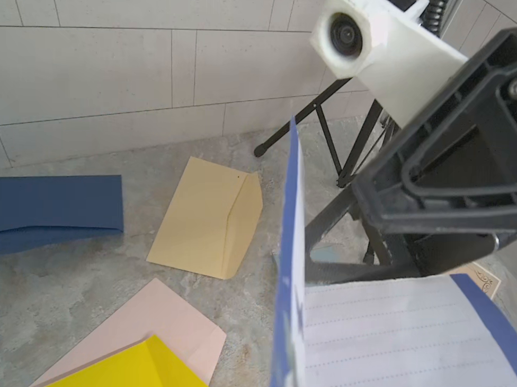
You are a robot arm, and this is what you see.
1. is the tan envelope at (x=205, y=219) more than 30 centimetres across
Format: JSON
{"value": false}
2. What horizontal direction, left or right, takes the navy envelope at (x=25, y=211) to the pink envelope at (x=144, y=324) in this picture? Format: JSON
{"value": "right"}
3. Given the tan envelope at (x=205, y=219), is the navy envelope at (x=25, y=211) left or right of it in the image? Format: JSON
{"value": "left"}
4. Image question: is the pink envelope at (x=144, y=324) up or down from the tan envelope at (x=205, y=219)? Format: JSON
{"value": "down"}
